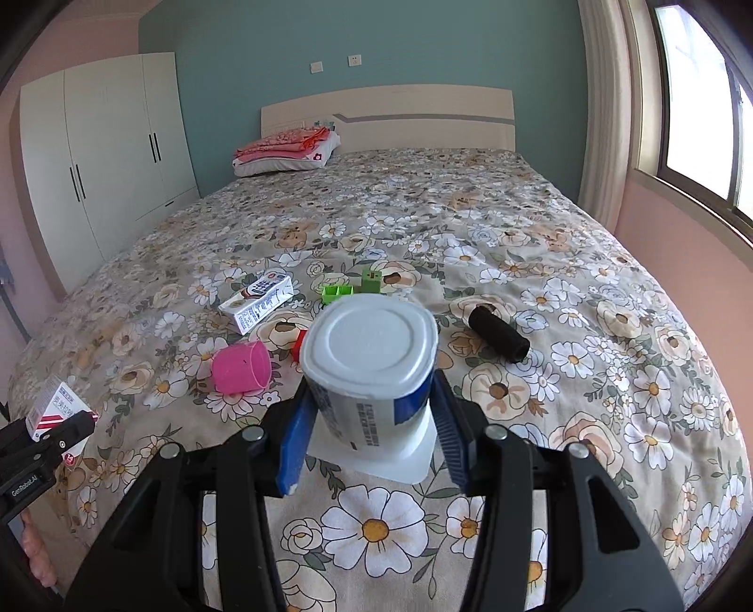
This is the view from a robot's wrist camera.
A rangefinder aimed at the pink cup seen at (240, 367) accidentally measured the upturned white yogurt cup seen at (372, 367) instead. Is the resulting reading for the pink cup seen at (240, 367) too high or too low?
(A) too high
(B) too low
B
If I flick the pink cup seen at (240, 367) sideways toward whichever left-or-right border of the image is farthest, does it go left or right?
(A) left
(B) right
B
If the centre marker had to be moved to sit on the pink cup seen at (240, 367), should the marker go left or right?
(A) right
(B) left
B
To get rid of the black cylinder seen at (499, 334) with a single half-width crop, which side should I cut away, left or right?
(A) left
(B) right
B
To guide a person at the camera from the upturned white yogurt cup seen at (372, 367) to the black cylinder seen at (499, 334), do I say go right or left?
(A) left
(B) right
B
